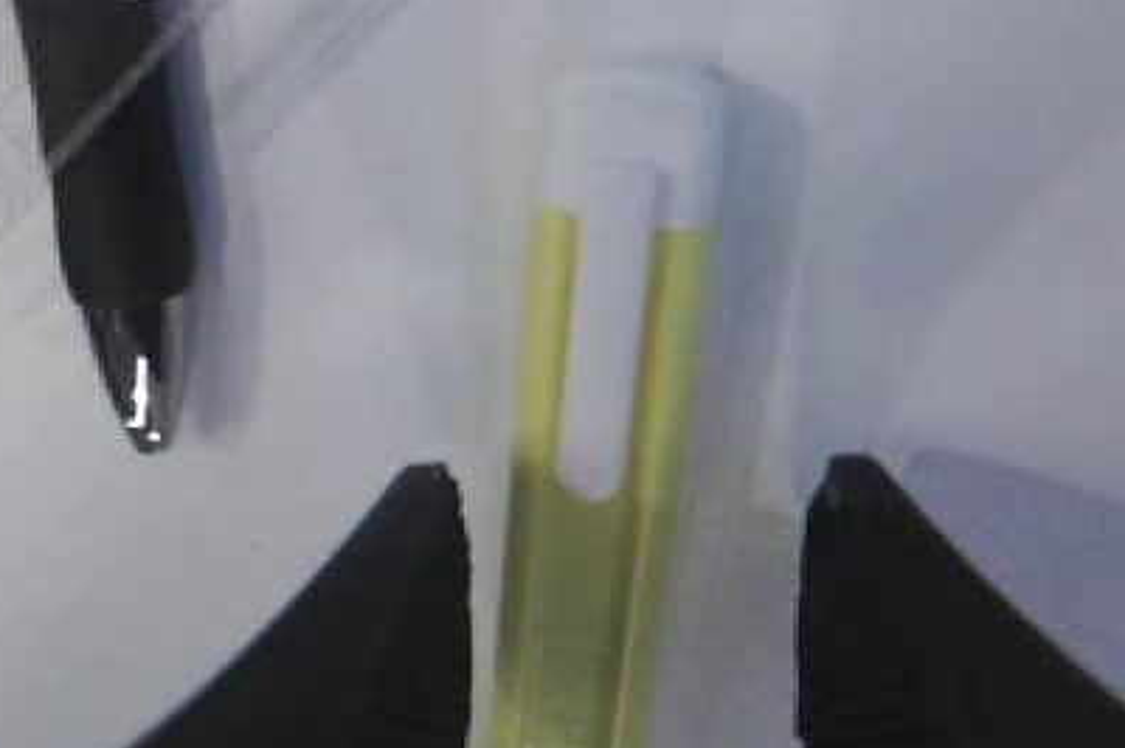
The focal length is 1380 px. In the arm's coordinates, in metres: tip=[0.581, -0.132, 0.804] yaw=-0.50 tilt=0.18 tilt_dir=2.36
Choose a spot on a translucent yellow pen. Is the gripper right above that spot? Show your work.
Translucent yellow pen: pixel (589, 575)
Where the gripper would land: (624, 499)
Error right in the image ≈ -0.002 m
Error up in the image ≈ -0.008 m
Image right, in the arm's axes = (cos(yaw), sin(yaw)) = (cos(-0.50), sin(-0.50)) = (0.878, -0.479)
Image up, in the arm's axes = (-sin(yaw), cos(yaw)) = (0.479, 0.878)
Move = error right * image right + error up * image up = -0.002 * (0.878, -0.479) + (-0.008) * (0.479, 0.878) = (-0.006, -0.006) m
New position = tip + move = (0.581, -0.132) + (-0.006, -0.006) = (0.575, -0.138) m
Length of the move = sqrt((-0.006)^2 + (-0.006)^2) = 0.008 m
Lined up (within 0.02 m)? 0.008 < 0.02, so yes
